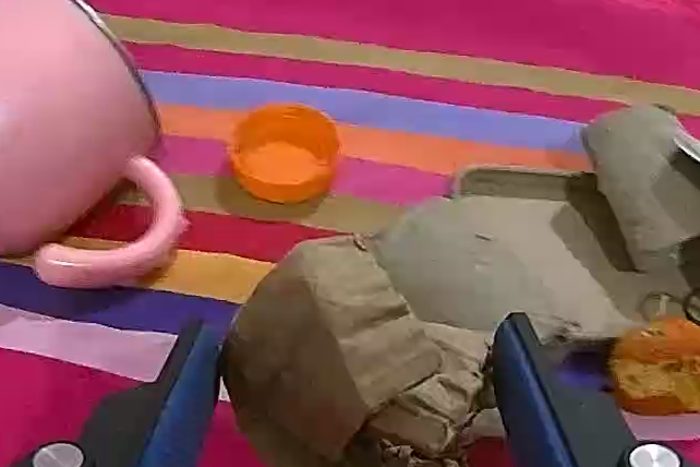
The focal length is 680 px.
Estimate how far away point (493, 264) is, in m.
0.171
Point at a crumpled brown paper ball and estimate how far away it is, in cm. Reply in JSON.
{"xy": [354, 374], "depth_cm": 9.8}
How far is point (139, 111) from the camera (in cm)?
20.3
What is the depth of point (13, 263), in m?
0.203
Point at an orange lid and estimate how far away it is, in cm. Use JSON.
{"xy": [286, 153], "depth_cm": 24.8}
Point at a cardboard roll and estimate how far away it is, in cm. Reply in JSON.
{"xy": [648, 187], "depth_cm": 21.4}
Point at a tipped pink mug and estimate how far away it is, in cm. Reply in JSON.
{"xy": [27, 140], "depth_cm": 17.9}
